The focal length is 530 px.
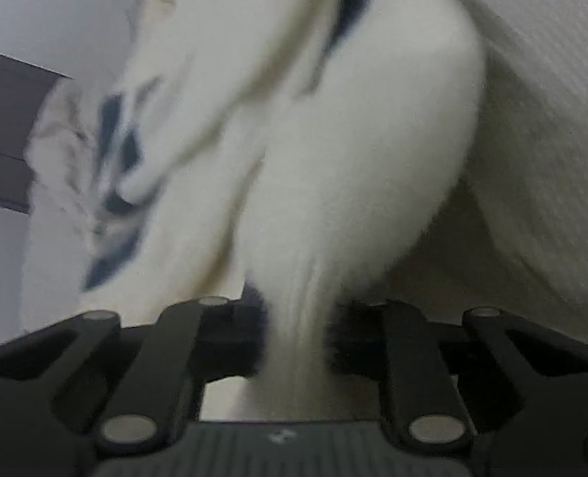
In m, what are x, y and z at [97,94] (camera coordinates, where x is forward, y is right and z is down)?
(0.850, -0.346, -0.245)

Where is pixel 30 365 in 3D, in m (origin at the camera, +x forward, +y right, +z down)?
(0.079, -0.044, 0.023)

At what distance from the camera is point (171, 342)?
8.6cm

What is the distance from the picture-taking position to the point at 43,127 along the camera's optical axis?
42.35 inches

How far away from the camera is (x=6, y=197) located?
2.053 m

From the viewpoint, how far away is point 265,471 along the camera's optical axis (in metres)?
0.056

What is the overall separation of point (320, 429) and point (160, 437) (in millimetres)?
20

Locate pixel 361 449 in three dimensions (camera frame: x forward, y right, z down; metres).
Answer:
(0.059, 0.008, 0.026)

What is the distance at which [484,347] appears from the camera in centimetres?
8.4

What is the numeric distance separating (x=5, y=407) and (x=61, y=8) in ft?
5.172

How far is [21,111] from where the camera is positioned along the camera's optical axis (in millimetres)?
1657

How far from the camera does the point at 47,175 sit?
0.906 meters

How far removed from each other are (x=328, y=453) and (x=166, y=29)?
22.31 inches

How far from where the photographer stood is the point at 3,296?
82.14 inches

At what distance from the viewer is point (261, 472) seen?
56mm
